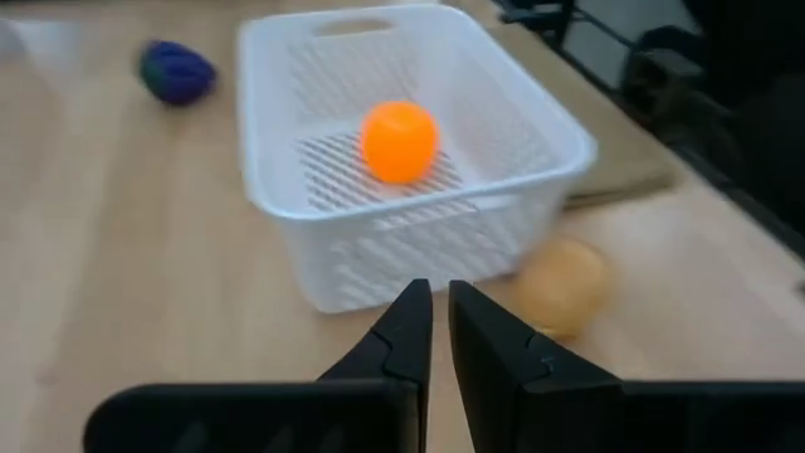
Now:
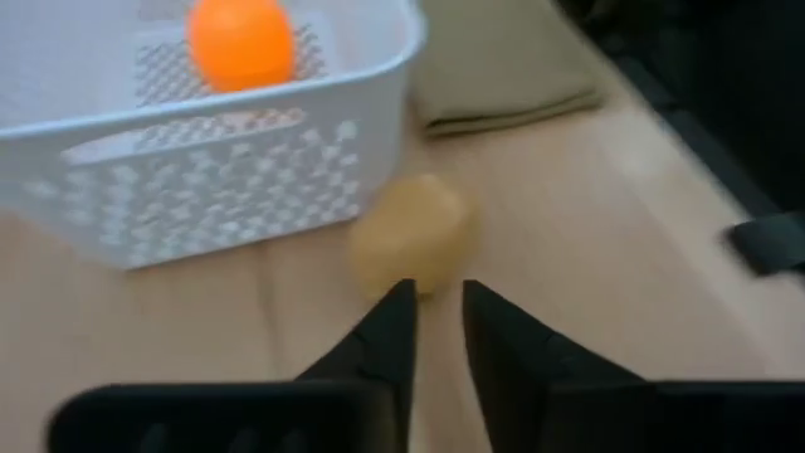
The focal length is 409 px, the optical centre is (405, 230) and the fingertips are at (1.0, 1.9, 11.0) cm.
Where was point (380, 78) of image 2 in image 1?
[556, 176]
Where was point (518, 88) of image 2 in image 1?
[607, 173]
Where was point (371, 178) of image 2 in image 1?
[523, 245]
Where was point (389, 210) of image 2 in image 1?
[545, 267]
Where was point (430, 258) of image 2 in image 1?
[582, 301]
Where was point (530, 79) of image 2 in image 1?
[614, 166]
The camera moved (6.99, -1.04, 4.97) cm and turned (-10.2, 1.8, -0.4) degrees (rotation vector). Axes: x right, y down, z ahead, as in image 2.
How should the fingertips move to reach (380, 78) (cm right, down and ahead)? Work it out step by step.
Same point in image 1: (556, 176)
Lens distortion: small
Corrected for the turn = (556, 176) rotated by (10.2, -1.8, 0.4) degrees = (548, 101)
Shift in x = 548 - 380 = 168 px
Pixels from centre = 548 - 405 = 143 px
Depth = (focal length * move right - pixels from centre * move ahead) / shift = (409 * 6.99 - 143 * 4.97) / 168 = (2858.91 - 710.71) / 168 = 2148.2 / 168 = 12.8 cm
Right of the camera = (x - centre x) * depth / focal length = (380 - 405) * 12.8 / 409 = -0.8 cm
Down from the camera = (y - centre y) * depth / focal length = (78 - 230) * 12.8 / 409 = -4.8 cm
Offset = (right, down, depth) - fingertips = (-0.8, -4.8, 12.8) - (1.0, 1.9, 11.0) = (-1.8, -6.7, 1.8) cm
Between the fingers? no
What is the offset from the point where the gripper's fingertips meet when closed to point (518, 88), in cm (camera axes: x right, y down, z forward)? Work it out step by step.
Same point in image 1: (607, 173)
Lens distortion: small
Corrected for the turn = (607, 173) rotated by (10.2, -1.8, 0.4) degrees = (600, 99)
Shift in x = 600 - 518 = 82 px
Pixels from centre = 600 - 405 = 195 px
Depth = (focal length * move right - pixels from centre * move ahead) / shift = (409 * 6.99 - 195 * 4.97) / 82 = (2858.91 - 969.15) / 82 = 1889.76 / 82 = 23.0 cm
Right of the camera = (x - centre x) * depth / focal length = (518 - 405) * 23.0 / 409 = 6.4 cm
Down from the camera = (y - centre y) * depth / focal length = (88 - 230) * 23.0 / 409 = -8.0 cm
Offset = (right, down, depth) - fingertips = (6.4, -8.0, 23.0) - (1.0, 1.9, 11.0) = (5.4, -9.9, 12.0) cm
Between the fingers? no
